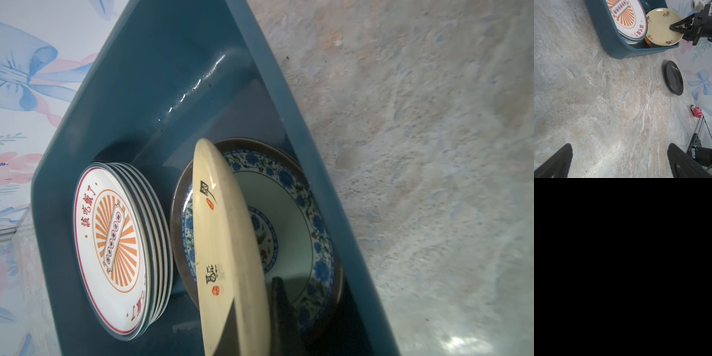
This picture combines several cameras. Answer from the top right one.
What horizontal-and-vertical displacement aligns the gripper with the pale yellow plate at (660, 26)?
148 mm right and 122 mm up should do it.
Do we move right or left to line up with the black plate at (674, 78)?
Right, I think.
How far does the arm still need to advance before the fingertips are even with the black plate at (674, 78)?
360 mm in the pointing direction.
